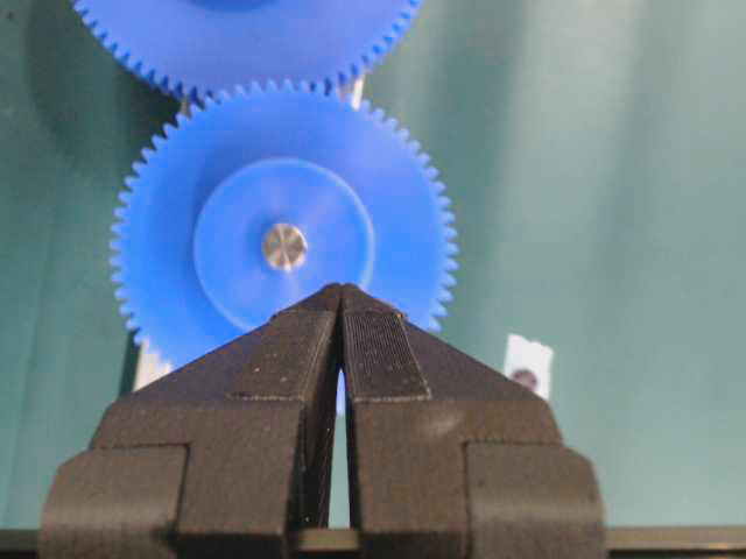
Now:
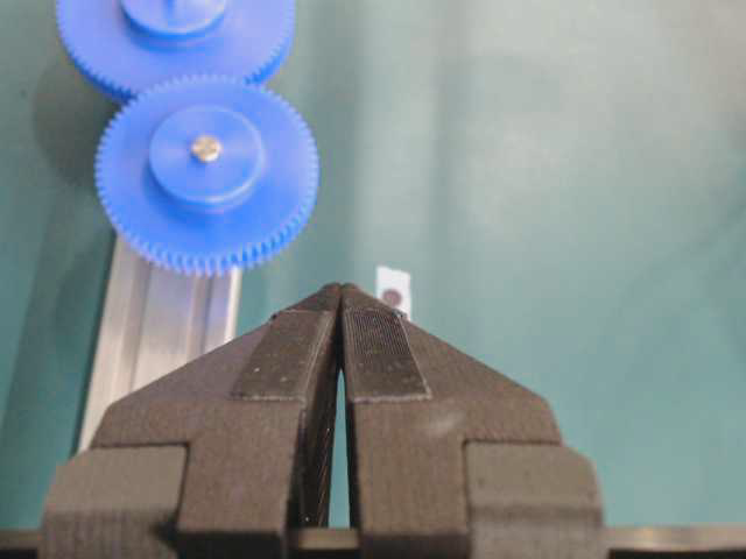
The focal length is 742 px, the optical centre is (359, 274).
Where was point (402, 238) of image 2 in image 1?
[550, 288]
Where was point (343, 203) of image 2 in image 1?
[471, 226]
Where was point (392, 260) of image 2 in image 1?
[531, 323]
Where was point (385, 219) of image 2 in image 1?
[528, 256]
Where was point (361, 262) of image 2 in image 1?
[489, 326]
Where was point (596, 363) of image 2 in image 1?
out of view
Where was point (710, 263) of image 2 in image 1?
out of view
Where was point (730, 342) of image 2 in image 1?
out of view
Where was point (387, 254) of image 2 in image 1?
[526, 314]
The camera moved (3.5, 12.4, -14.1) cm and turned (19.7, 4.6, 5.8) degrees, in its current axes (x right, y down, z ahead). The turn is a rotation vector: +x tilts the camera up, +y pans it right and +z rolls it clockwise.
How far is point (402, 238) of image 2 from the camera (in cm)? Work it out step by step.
Same point in image 1: (550, 288)
Lens distortion: small
Without the rotation = (550, 288) rotated by (-19.7, -4.6, -5.8) degrees = (511, 534)
Shift in y = 534 − 238 = 296 px
Pixels from centre = 534 − 274 = 260 px
Depth = (focal length × move down − pixels from centre × move ahead) / shift = (742 × 12.4 − 260 × (-14.1)) / 296 = (9200.8 − (-3666)) / 296 = 12866.8 / 296 = 43.5 cm
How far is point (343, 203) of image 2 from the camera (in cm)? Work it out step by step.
Same point in image 1: (471, 226)
Lens distortion: small
Without the rotation = (471, 226) rotated by (-19.7, -4.6, -5.8) degrees = (421, 477)
Shift in y = 477 − 203 = 274 px
Pixels from centre = 477 − 274 = 203 px
Depth = (focal length × move down − pixels from centre × move ahead) / shift = (742 × 12.4 − 203 × (-14.1)) / 274 = (9200.8 − (-2862.3)) / 274 = 12063.1 / 274 = 44.0 cm
